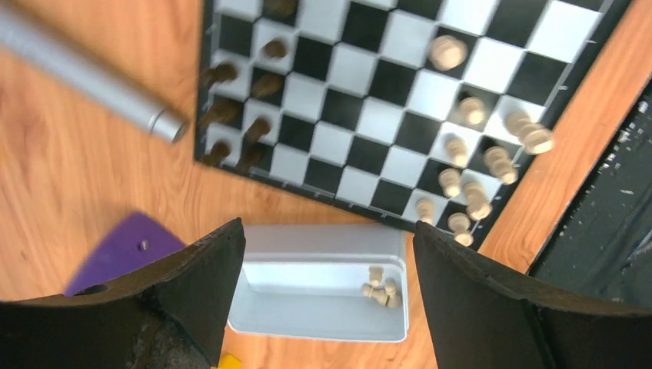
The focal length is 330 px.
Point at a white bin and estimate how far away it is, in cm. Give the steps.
Location: (307, 318)
Edge pixels: (318, 224), (318, 338)
Size in the image = 338 - 224 = 114 px
Actual size ≈ 11.8 cm
Distance from the camera = focal length · actual size / size in the image = 330 · 11.8 / 114 = 34.2 cm
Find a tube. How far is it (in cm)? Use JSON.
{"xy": [85, 78], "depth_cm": 28.4}
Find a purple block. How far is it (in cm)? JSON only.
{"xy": [128, 244], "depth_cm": 35.2}
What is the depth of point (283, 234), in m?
0.33
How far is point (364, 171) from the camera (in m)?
0.29
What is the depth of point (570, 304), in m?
0.06
